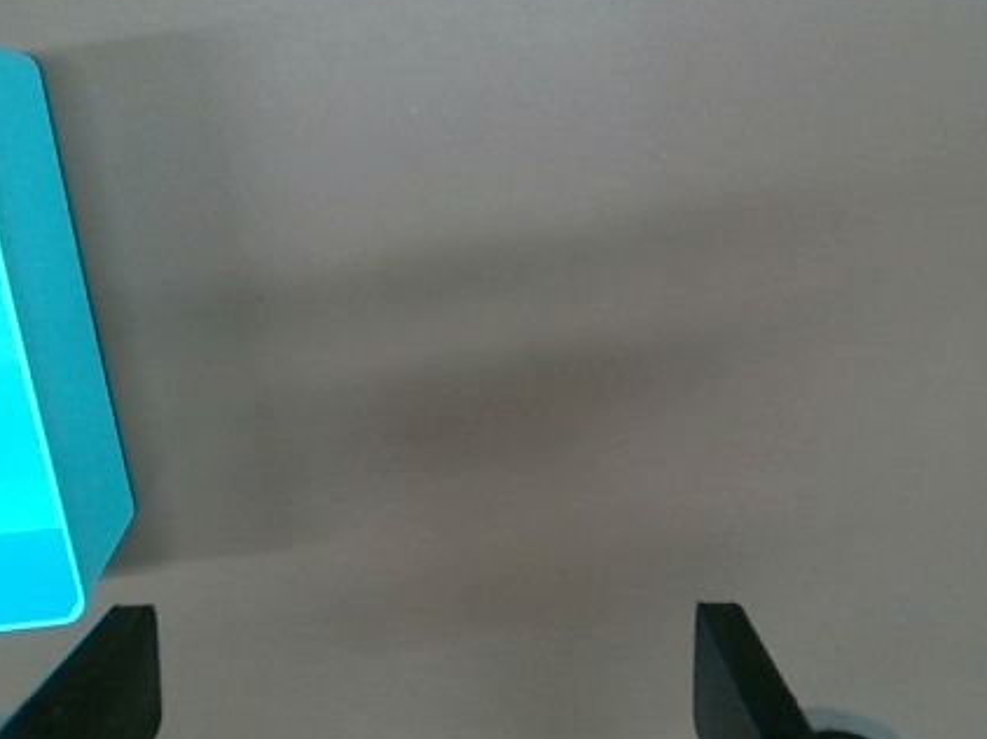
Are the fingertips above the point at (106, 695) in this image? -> Yes.
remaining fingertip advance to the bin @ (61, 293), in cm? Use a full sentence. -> The remaining forward travel before the fingers are even with the bin @ (61, 293) is 36 cm.
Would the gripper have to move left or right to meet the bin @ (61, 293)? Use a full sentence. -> Horizontally, the bin @ (61, 293) is offset from the gripper to the left.
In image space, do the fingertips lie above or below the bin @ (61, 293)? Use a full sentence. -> In the image, the fingertips are below the bin @ (61, 293).
